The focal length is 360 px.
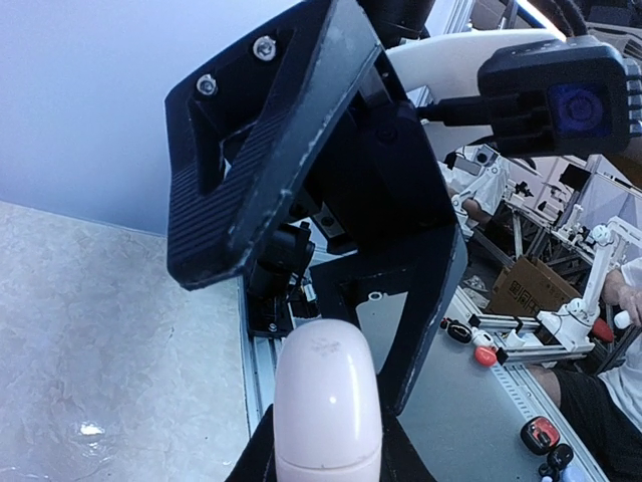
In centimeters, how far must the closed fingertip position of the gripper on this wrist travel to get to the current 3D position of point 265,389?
35.1

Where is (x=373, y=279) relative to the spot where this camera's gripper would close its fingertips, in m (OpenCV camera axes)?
(0.019, -0.036, 0.047)

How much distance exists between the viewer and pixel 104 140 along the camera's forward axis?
58.4 cm

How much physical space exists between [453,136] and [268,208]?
10.1 cm

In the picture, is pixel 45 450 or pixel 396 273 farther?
pixel 45 450

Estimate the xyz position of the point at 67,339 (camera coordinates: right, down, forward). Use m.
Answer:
(-0.312, 0.120, 0.346)

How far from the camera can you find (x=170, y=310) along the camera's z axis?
470mm

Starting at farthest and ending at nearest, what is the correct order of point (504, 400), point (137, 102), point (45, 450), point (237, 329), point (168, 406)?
point (137, 102) → point (504, 400) → point (237, 329) → point (168, 406) → point (45, 450)

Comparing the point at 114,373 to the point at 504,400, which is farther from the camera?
the point at 504,400

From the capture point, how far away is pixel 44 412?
0.834 ft

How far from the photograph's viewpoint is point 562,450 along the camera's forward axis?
1.314 ft

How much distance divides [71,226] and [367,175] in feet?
2.069

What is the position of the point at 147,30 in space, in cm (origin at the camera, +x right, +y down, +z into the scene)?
(-31.6, -38.3, 51.0)

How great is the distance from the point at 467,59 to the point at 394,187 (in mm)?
55

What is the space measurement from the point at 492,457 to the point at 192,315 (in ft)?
1.579

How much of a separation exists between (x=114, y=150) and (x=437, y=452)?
2.462 feet

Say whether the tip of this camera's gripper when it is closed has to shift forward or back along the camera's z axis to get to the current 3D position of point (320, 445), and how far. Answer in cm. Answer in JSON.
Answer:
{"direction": "back", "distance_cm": 4.3}

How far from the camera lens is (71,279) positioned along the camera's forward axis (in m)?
0.433

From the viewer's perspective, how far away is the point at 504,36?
0.096 metres

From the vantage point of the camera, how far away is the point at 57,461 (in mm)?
220

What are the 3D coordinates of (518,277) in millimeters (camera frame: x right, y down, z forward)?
(1585, 289, 2563)

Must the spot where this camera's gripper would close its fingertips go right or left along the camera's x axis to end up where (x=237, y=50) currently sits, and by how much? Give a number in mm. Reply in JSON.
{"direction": "left", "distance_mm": 24}

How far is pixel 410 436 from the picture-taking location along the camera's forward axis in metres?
0.410

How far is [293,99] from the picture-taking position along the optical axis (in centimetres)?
6.2

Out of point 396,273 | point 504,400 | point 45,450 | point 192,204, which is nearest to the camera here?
point 192,204

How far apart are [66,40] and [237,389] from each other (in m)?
0.677

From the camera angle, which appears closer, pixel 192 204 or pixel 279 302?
pixel 192 204
